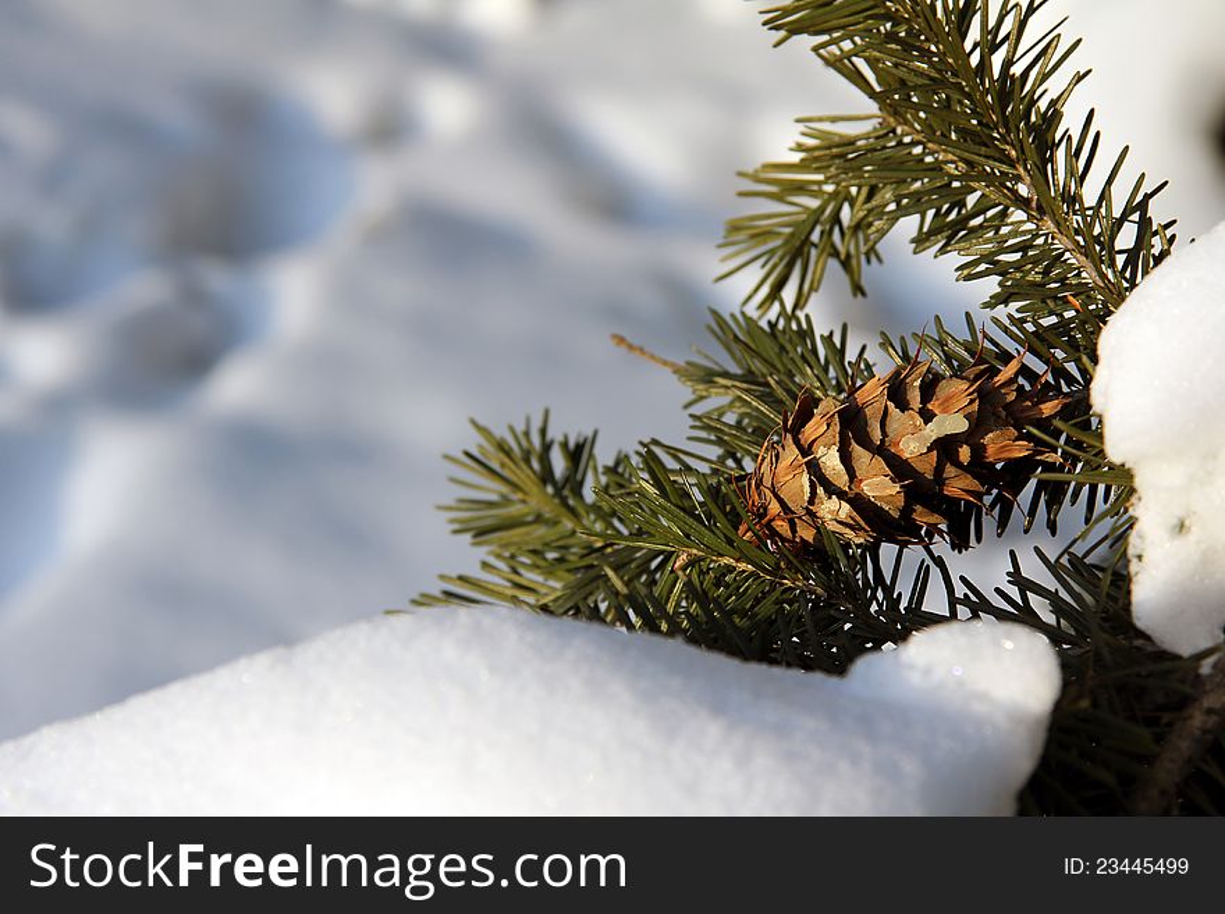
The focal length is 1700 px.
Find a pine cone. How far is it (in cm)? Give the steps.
Position in the image: (899, 458)
Endpoints: (746, 502), (1064, 405)
Span in pixels = √((1064 − 746)² + (502 − 405)²) = 332 px
True span ≈ 6.5 cm
Distance = focal length × true span ÷ span in pixels = 1700 × 6.5 ÷ 332 = 33.3 cm
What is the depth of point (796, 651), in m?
0.33
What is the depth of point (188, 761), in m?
0.27
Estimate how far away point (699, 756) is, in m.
0.26
